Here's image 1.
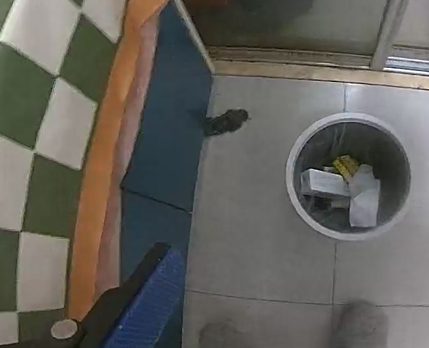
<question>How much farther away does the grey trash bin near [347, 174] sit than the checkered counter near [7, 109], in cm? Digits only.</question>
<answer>49.9</answer>
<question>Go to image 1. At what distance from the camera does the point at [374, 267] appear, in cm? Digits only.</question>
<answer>89.3</answer>
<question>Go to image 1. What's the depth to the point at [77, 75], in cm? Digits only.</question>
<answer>38.8</answer>
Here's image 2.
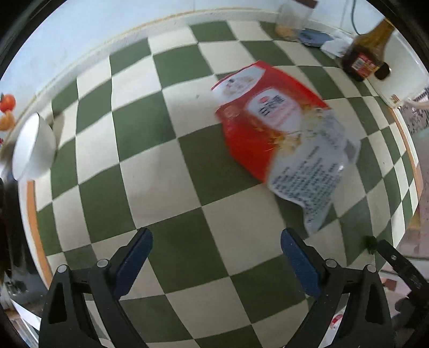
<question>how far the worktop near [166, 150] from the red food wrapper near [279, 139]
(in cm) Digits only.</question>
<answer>12.3</answer>
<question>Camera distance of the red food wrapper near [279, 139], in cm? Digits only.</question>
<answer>16.1</answer>
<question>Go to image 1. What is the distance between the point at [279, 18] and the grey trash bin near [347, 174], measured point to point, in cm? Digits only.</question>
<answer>40.1</answer>
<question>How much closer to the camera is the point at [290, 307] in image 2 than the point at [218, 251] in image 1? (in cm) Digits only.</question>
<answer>84.4</answer>
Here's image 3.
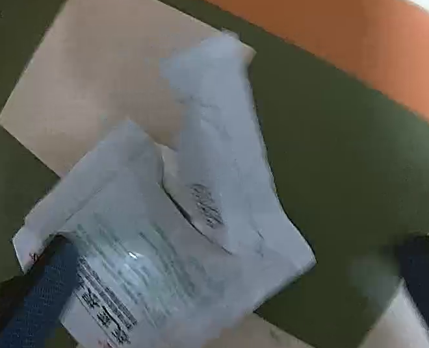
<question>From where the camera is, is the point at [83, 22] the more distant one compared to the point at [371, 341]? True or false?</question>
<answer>True</answer>
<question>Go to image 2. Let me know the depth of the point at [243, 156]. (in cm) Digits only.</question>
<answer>16.7</answer>
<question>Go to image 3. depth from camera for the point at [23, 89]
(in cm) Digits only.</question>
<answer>13.7</answer>
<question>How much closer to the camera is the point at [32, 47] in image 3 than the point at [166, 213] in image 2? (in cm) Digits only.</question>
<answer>2.5</answer>
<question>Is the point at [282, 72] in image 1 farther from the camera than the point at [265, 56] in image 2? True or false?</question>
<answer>True</answer>
